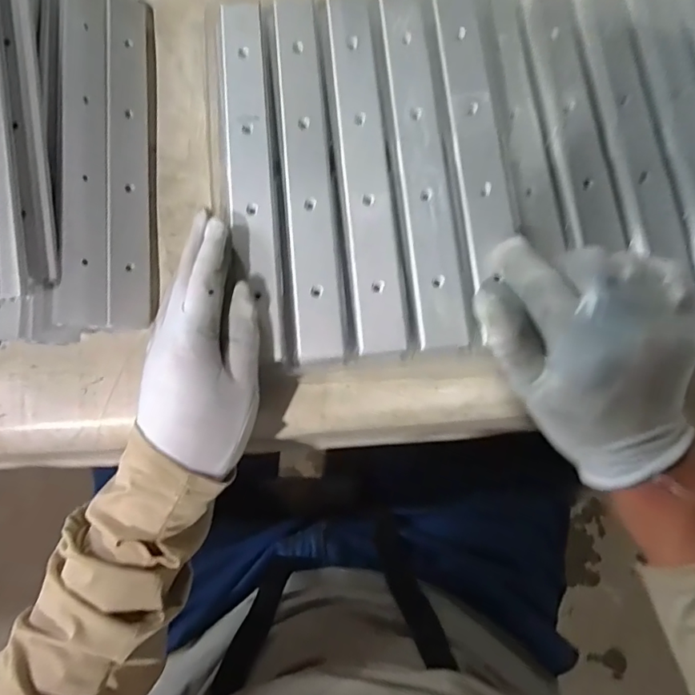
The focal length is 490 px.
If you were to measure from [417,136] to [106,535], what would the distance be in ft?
1.024

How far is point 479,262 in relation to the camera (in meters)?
0.322

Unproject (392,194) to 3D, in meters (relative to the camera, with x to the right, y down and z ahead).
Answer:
(0.030, -0.103, 0.327)

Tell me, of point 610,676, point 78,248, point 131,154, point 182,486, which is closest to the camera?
point 182,486

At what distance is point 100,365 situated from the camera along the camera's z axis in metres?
0.336

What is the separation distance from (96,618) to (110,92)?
1.108 feet

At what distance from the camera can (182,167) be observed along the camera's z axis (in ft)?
1.183

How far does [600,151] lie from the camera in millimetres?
350

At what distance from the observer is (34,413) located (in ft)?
1.091

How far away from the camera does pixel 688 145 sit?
1.147ft

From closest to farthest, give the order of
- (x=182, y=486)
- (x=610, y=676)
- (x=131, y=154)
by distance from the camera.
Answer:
(x=182, y=486) < (x=131, y=154) < (x=610, y=676)

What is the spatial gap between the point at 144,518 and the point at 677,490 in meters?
0.294

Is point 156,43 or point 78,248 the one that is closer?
point 78,248

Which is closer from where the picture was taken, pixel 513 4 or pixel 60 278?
pixel 60 278

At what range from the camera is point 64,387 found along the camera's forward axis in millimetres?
336

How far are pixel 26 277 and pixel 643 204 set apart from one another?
1.313 ft

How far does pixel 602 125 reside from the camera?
0.352 meters

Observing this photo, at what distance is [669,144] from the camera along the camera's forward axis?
0.350 m

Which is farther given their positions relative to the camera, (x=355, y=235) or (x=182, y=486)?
(x=355, y=235)

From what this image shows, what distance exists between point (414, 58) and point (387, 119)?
0.163 feet

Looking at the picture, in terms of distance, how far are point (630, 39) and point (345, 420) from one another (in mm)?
341

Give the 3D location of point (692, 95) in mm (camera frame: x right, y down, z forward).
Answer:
(240, -176, 353)

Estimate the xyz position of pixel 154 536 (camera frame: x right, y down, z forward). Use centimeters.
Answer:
(-10.7, 10.3, 27.2)
